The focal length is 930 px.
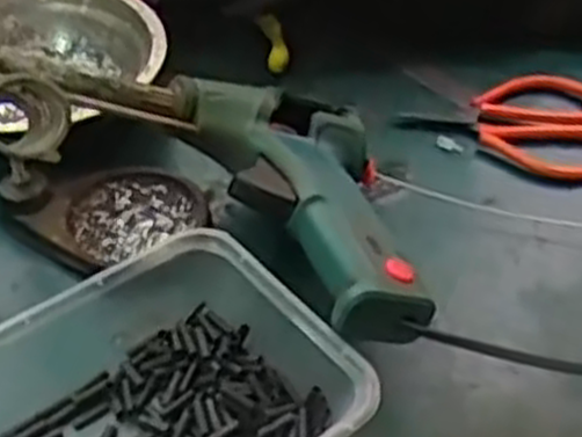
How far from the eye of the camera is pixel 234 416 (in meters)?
0.35

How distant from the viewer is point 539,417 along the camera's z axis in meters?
0.37

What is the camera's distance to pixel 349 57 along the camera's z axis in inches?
20.36

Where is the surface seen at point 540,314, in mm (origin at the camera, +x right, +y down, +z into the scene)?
(110, 43, 403)

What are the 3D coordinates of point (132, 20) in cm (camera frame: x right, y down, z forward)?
(-8.3, -10.5, 49.3)

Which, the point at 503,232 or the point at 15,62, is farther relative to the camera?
the point at 503,232

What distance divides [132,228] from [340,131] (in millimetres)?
104

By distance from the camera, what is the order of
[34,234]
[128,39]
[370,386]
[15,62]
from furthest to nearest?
[128,39]
[34,234]
[15,62]
[370,386]

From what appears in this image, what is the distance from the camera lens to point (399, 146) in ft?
1.55

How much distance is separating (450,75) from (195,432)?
0.26 meters

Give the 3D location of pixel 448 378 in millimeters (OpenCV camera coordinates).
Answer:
(64, 65, 376)

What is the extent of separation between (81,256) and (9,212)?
0.04 m

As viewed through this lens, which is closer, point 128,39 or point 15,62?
point 15,62

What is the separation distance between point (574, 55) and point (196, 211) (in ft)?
0.81

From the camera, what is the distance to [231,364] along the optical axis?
0.36 m

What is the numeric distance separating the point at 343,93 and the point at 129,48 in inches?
4.64

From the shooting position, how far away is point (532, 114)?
19.06 inches

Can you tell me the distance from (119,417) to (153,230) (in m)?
0.10

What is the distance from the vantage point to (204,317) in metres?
0.38

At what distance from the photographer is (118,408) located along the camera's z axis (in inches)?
14.17

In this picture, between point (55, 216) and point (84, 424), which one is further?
point (55, 216)

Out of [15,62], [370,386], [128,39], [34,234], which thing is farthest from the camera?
[128,39]

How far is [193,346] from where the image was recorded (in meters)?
0.37
